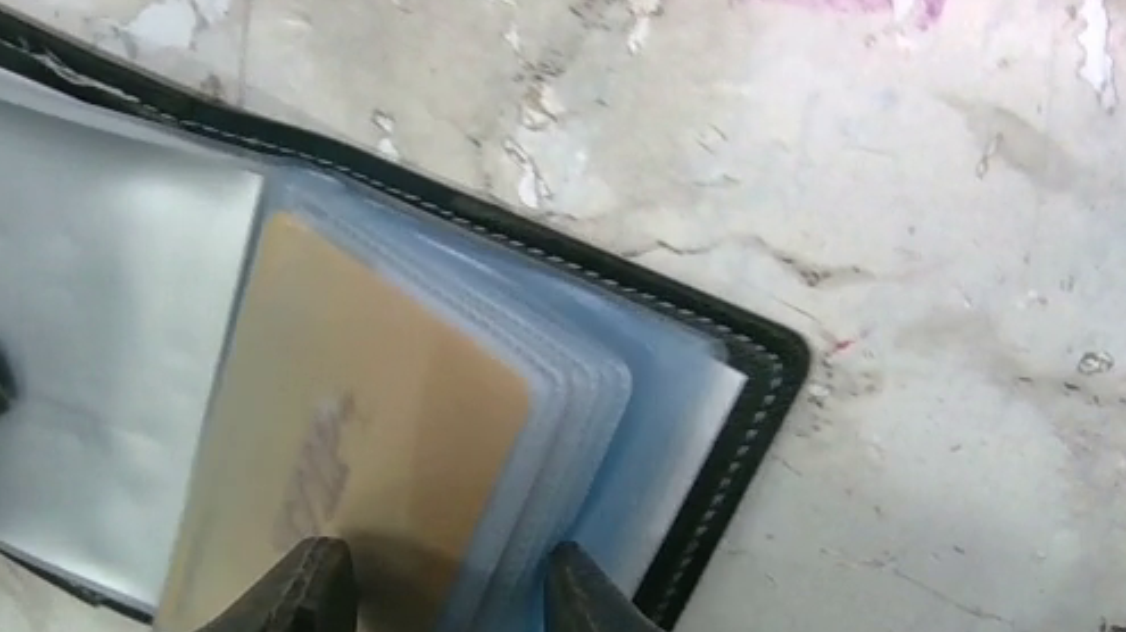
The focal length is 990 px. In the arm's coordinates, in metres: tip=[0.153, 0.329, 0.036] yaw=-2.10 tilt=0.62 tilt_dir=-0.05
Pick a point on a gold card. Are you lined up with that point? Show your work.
Gold card: at (360, 419)
Where the gripper would land, going straight down: (444, 561)
Gap right in the image ≈ -0.013 m
Gap up in the image ≈ 0.021 m
Image right, in the arm's axes = (cos(yaw), sin(yaw)) = (cos(-2.10), sin(-2.10)) = (-0.505, -0.863)
Image up, in the arm's axes = (-sin(yaw), cos(yaw)) = (0.863, -0.505)
Move = gap right × image right + gap up × image up = -0.013 × (-0.505, -0.863) + 0.021 × (0.863, -0.505) = (0.025, 0.001) m
Target = tip + move = (0.153, 0.329) + (0.025, 0.001) = (0.178, 0.330) m
Length of the move = √(0.025² + 0.001²) = 0.025 m
Lined up (within 0.02 m)? 0.025 ≥ 0.02, so no
